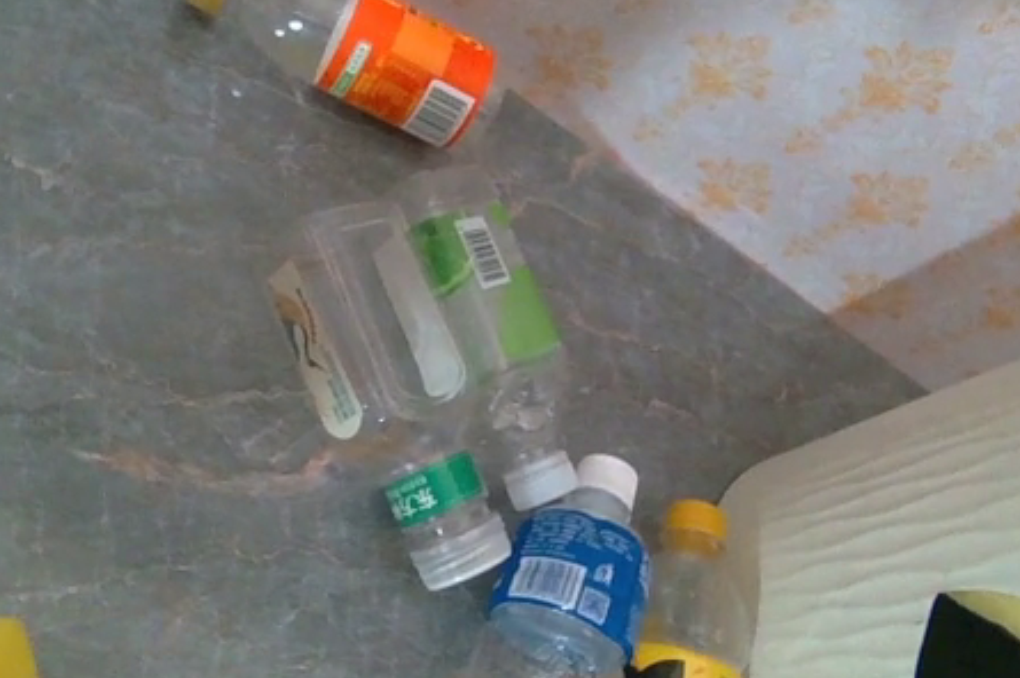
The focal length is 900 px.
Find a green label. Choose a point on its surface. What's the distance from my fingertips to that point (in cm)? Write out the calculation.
Where the fingertips would meet: pixel (474, 642), depth: about 9.4 cm
Green label: pixel (432, 491), depth: about 36.4 cm
Forward = object depth - fingertip depth = 36.4 - 9.4 = 27.0 cm
Right of the fingertips: about -1.4 cm
Down from the fingertips: about 3.9 cm
Straight-line distance = sqrt(forward^2 + right^2 + down^2) = sqrt(27.0^2 + (-1.4)^2 + 3.9^2) = 27.3 cm
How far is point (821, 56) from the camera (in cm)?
50.0
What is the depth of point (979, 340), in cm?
65.0
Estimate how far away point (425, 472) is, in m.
0.36
